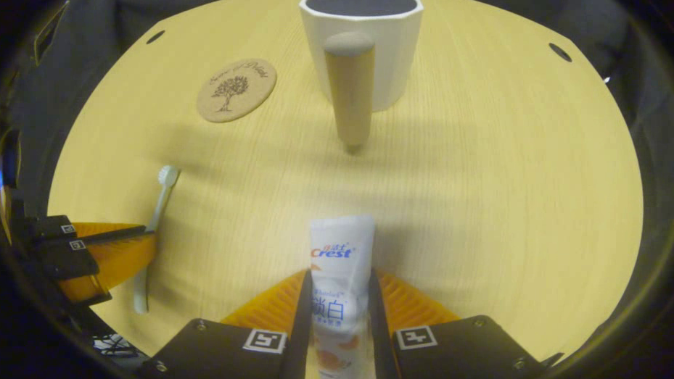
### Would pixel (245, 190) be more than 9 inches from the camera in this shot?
No

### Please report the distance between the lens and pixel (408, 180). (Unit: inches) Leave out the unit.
6.2

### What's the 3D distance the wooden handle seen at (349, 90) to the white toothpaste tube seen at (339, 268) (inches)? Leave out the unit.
4.1

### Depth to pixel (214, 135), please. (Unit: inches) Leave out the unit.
7.4

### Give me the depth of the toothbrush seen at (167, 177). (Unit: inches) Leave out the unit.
6.9

